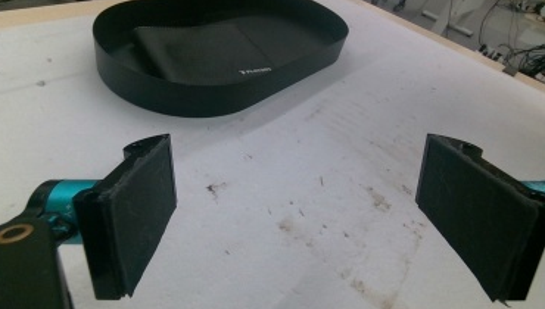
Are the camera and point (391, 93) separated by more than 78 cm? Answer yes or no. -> no
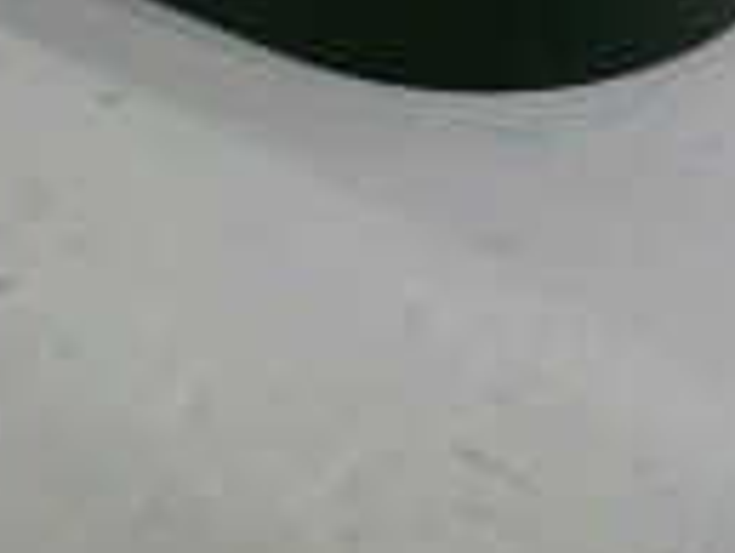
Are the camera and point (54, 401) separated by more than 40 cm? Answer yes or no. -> no
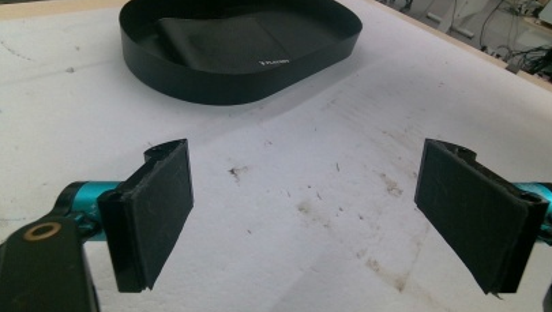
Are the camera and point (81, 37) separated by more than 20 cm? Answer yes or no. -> yes
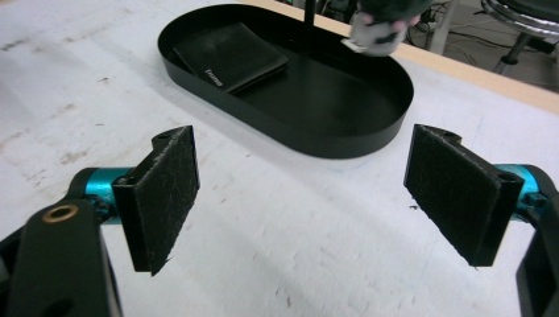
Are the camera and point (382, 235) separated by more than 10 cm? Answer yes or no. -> yes
